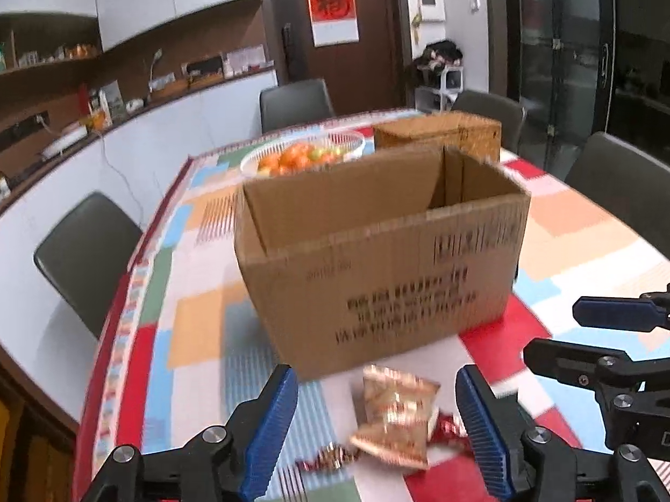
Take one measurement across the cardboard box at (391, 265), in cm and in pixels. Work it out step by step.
True size ≈ 20.2 cm
Edge pixels: (368, 156), (409, 349)
Apparent size = √((409 - 368)² + (349 - 156)²) = 197 px
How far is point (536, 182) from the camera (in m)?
0.594
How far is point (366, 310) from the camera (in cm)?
26.1
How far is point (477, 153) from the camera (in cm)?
63.8
